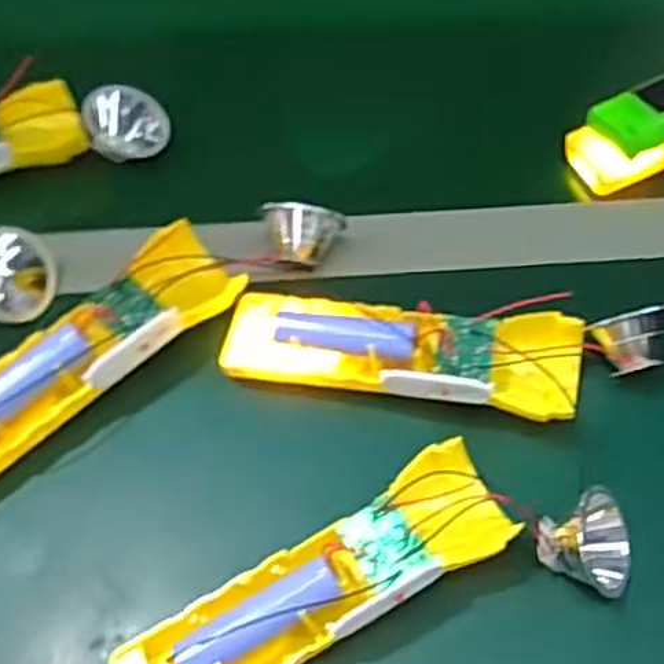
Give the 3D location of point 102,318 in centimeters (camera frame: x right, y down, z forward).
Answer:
(-10.3, -0.5, 42.1)

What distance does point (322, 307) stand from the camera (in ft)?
1.362

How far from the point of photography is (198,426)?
0.415 metres

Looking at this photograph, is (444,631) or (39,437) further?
(39,437)

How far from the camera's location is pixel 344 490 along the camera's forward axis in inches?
15.62

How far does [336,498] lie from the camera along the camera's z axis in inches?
15.60

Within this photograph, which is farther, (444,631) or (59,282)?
(59,282)

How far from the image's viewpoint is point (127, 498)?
404mm

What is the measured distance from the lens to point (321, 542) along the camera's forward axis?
1.165ft

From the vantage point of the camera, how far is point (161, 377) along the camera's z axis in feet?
1.408

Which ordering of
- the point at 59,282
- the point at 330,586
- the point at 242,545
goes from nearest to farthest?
1. the point at 330,586
2. the point at 242,545
3. the point at 59,282

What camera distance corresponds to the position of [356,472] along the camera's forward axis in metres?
0.398

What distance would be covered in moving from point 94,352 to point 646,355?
25.0 cm

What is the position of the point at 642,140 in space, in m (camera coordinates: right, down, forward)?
(0.164, -0.101, 0.459)

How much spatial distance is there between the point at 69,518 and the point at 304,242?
17.0 centimetres

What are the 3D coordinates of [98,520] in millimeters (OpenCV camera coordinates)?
(-102, 84, 400)

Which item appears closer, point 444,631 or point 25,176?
point 444,631

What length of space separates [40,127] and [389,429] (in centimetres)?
27.1

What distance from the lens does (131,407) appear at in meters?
0.424

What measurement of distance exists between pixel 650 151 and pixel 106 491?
33.1 cm

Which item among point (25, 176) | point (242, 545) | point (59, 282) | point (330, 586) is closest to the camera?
point (330, 586)

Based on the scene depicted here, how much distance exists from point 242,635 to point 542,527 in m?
0.127

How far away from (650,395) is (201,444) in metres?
0.211
